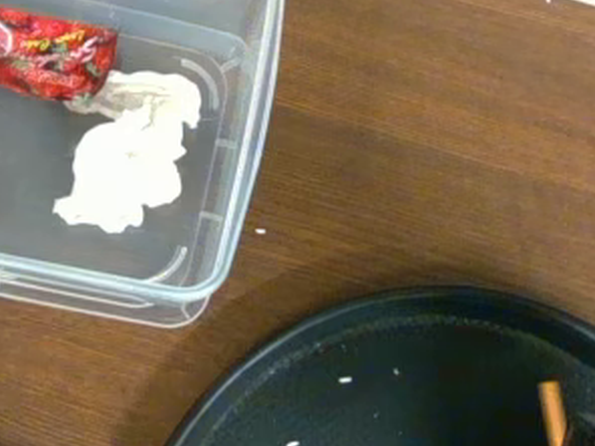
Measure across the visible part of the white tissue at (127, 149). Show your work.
Real span: about 9.2 cm
Edges: (118, 231), (137, 73)
Apparent span = sqrt((137 - 118)^2 + (231 - 73)^2) = 159 px
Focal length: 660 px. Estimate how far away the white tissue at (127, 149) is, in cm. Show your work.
Depth = focal length * real span / apparent span = 660 * 9.2 / 159 = 38.2 cm
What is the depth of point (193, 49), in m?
0.42
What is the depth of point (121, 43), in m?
0.41
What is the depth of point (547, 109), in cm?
44.6
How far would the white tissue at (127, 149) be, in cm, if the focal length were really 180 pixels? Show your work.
Depth = focal length * real span / apparent span = 180 * 9.2 / 159 = 10.4 cm
